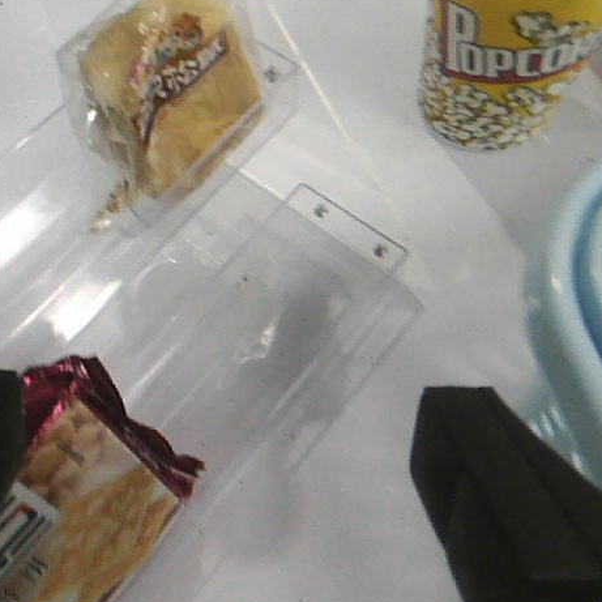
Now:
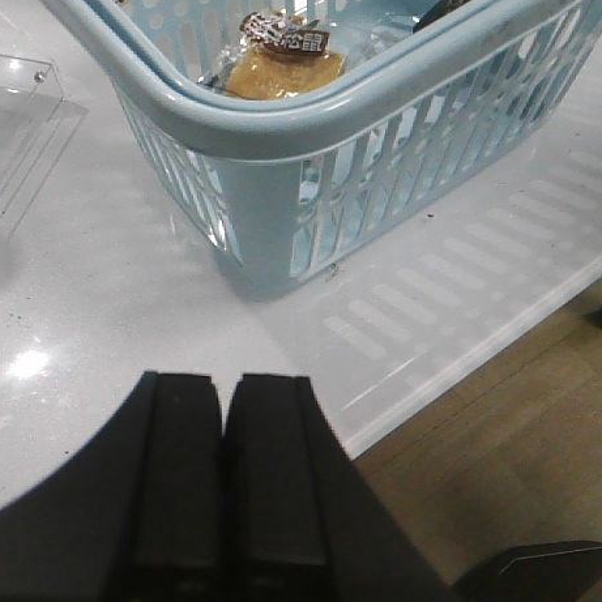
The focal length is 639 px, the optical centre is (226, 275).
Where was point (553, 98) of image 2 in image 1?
out of view
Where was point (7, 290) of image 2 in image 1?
[275, 562]
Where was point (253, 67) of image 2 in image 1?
out of view
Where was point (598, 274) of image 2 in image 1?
out of view
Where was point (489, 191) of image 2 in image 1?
out of view
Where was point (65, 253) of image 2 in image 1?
[360, 537]
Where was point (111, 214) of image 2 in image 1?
hidden
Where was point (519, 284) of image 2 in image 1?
out of view
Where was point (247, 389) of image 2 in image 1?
on the gripper
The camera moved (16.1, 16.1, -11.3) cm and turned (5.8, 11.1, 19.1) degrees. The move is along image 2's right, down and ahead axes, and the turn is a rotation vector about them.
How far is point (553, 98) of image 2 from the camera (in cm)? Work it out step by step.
Match in image 1: out of view, so can't triangulate
Depth ≈ 40.5 cm
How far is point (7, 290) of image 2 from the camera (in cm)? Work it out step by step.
Match in image 1: (275, 562)
Lens distortion: small
Without the rotation = (275, 562) rotated by (-5.8, -11.1, -19.1) degrees = (259, 626)
Disparity in y = 626 - 290 = 336 px
Pixels from centre = 626 - 275 = 351 px
Depth = (focal length · move down - pixels from centre · move ahead) / disparity = (639 · 16.1 - 351 · (-11.3)) / 336 = (10287.9 - (-3966.3)) / 336 = 14254.2 / 336 = 42.4 cm
